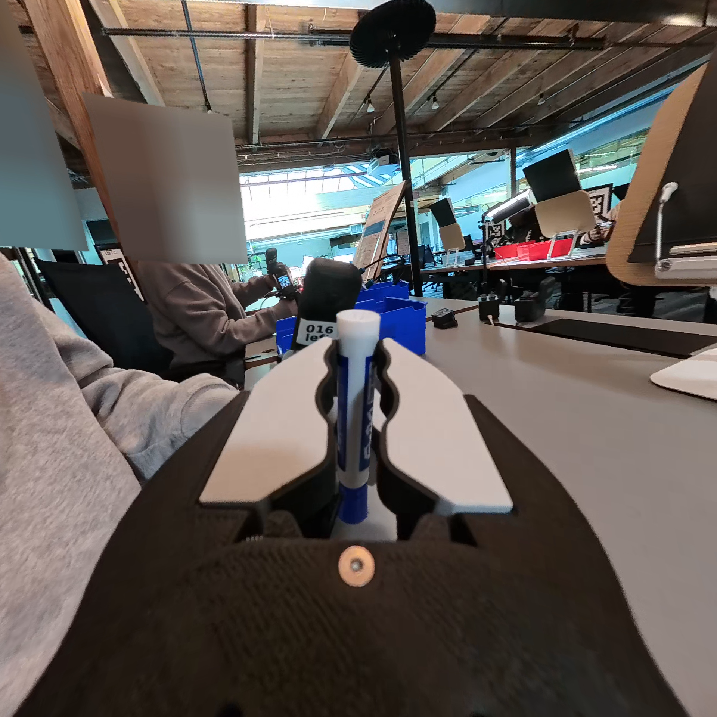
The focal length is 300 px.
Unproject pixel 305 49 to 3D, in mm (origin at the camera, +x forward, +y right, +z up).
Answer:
(3553, -624, 3654)

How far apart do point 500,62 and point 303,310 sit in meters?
6.41

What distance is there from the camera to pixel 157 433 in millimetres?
346

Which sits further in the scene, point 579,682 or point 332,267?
point 332,267

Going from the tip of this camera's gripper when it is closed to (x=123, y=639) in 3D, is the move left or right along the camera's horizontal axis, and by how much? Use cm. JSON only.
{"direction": "left", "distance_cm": 3.3}

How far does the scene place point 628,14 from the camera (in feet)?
8.05

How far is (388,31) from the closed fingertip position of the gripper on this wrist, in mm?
1928

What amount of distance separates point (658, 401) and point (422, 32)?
1.91 meters

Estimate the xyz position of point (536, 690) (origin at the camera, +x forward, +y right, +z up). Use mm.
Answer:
(39, 23, -43)

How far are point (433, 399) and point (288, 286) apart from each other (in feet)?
3.14

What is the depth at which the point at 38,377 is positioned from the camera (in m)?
0.29

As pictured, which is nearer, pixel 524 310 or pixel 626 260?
pixel 626 260

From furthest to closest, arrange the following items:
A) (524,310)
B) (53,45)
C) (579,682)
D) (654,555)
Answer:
(53,45)
(524,310)
(654,555)
(579,682)

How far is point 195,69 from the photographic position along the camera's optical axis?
3571mm

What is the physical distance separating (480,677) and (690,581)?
0.23m

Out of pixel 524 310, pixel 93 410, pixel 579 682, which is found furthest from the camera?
pixel 524 310

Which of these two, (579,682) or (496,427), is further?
(496,427)

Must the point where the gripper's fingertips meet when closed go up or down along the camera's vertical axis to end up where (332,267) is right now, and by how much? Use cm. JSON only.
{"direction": "up", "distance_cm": 6.3}

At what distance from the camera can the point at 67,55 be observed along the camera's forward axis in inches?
51.73

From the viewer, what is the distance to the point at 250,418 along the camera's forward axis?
85 mm

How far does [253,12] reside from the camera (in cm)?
276.7

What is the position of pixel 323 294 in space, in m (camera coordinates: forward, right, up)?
(0.245, -0.028, 0.052)

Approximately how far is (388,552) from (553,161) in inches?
85.92

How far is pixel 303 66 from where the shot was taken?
383.5cm

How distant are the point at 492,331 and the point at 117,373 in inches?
26.64

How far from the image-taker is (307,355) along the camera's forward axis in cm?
11.4

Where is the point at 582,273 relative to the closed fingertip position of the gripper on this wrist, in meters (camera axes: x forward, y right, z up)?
(1.594, 1.295, 0.486)
